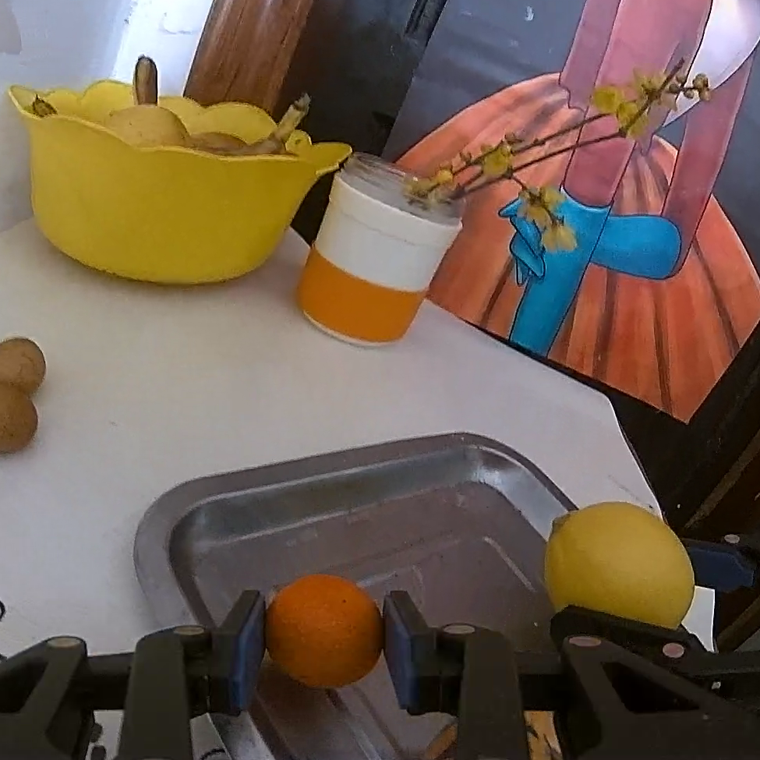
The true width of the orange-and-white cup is 7.3 centimetres.
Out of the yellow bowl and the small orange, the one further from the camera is the yellow bowl.
